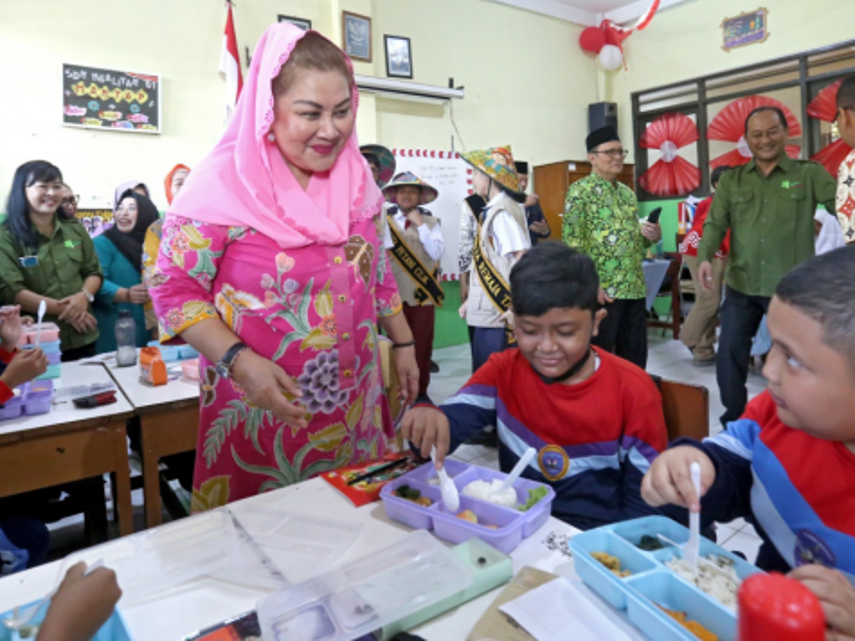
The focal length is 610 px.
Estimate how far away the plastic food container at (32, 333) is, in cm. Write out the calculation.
Edges: (19, 339), (59, 338)
Physical span ≈ 15.0 cm
Apparent span = √((59 - 19)² + (339 - 338)²) = 40 px
Distance = focal length × physical span / apparent span = 610 × 15.0 / 40 = 228.8 cm
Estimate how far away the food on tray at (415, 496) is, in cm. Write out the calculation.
Edges: (395, 488), (432, 503)
Physical span ≈ 6.8 cm
Apparent span = √((432 - 395)² + (503 - 488)²) = 40 px
Distance = focal length × physical span / apparent span = 610 × 6.8 / 40 = 103.7 cm
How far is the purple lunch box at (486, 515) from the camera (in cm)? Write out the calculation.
Edges: (383, 486), (544, 523)
Physical span ≈ 26.1 cm
Apparent span = √((544 - 383)² + (523 - 486)²) = 165 px
Distance = focal length × physical span / apparent span = 610 × 26.1 / 165 = 96.5 cm
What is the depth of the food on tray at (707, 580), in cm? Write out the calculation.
Edges: (666, 562), (737, 610)
Physical span ≈ 10.5 cm
Apparent span = √((737 - 666)² + (610 - 562)²) = 86 px
Distance = focal length × physical span / apparent span = 610 × 10.5 / 86 = 74.5 cm
